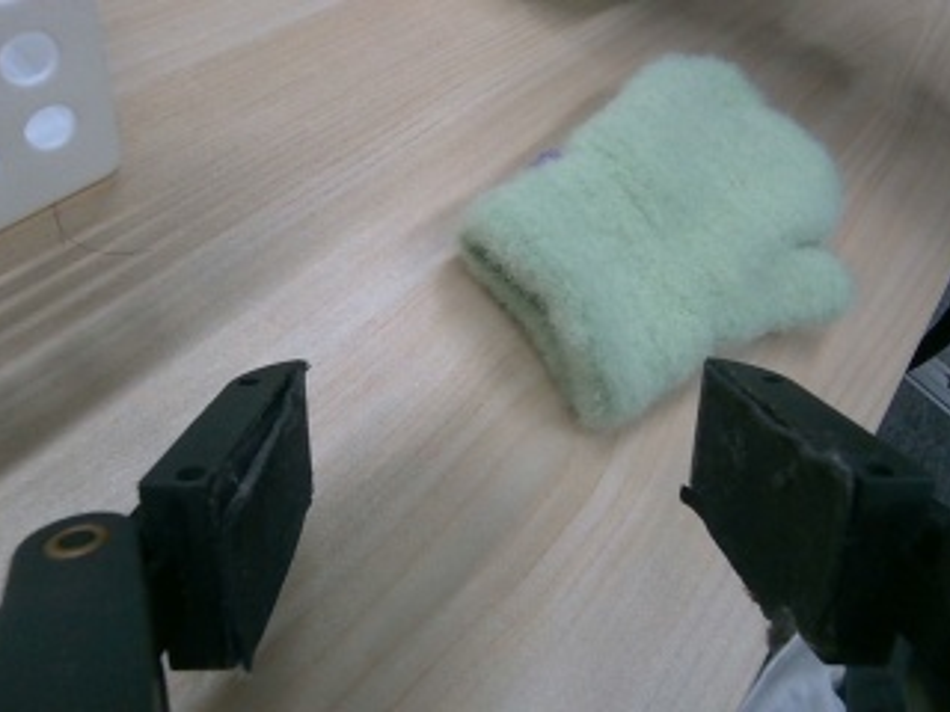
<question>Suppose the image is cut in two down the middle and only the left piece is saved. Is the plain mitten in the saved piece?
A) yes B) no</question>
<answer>B</answer>
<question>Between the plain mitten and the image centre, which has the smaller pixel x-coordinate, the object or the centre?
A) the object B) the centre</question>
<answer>B</answer>
